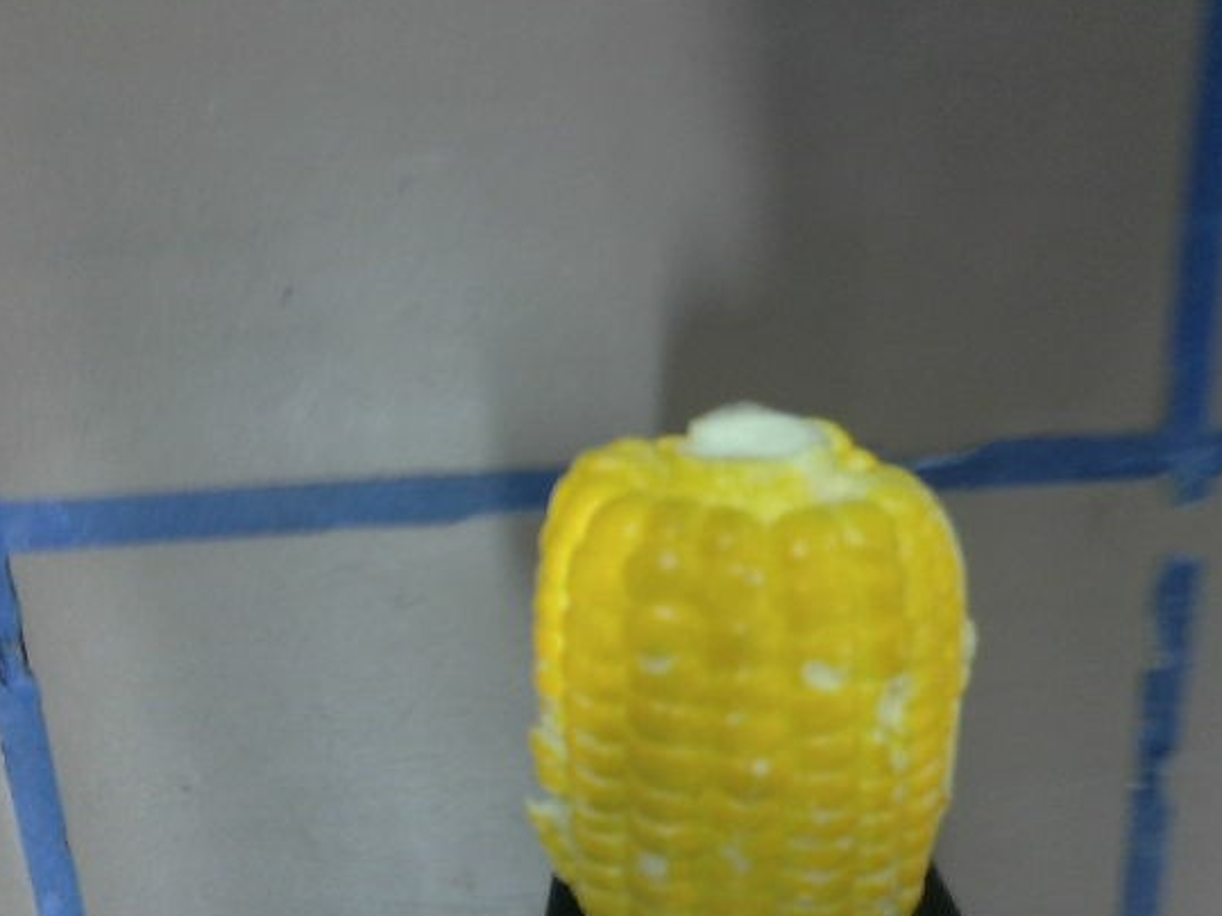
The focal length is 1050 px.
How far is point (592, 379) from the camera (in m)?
0.20
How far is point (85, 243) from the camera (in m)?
0.19
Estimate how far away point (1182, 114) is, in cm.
19.2
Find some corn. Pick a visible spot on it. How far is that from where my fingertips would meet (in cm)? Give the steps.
Where the fingertips would meet: pixel (736, 896), depth ≈ 16.0 cm
Corn: pixel (756, 629), depth ≈ 10.6 cm
Forward = object depth − fingertip depth = 10.6 − 16.0 = -5.4 cm
Right of the fingertips ≈ -0.2 cm
Down from the fingertips ≈ -4.6 cm
Total distance = √(forward² + right² + down²) = √((-5.4)² + (-0.2)² + (-4.6)²) = 7.1 cm
